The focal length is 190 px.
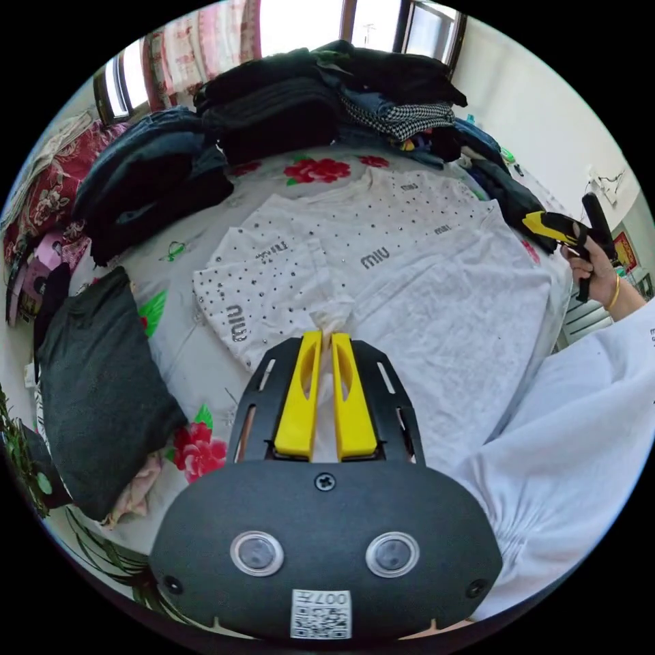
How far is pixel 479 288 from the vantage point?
0.229m

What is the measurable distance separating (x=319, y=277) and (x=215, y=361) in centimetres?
15.7

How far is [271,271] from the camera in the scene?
0.228 meters

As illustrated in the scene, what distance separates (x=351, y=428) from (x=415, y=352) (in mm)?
157

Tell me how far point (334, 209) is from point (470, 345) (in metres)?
0.283

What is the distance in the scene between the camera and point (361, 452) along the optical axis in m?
0.060

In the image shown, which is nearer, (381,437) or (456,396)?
(381,437)

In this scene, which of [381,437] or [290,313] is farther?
[290,313]

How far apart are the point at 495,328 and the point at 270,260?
322mm

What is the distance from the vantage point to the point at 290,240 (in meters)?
0.247

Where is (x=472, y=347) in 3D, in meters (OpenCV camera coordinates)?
(0.177, 0.018, 0.200)

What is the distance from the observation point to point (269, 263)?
232 millimetres

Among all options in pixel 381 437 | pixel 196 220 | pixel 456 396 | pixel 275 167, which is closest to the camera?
pixel 381 437

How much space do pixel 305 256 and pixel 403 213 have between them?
19.3cm

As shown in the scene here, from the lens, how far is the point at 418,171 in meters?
0.335

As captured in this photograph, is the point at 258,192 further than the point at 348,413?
Yes

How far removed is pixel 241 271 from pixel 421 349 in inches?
9.32

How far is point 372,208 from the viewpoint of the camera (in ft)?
0.914

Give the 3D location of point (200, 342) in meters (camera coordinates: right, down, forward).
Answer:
(-0.156, 0.011, 0.202)

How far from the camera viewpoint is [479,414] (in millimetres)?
170

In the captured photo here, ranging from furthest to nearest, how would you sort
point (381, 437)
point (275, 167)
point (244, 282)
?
1. point (275, 167)
2. point (244, 282)
3. point (381, 437)

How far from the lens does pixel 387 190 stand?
299 millimetres

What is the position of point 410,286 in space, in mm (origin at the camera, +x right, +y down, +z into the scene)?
(101, -58, 226)
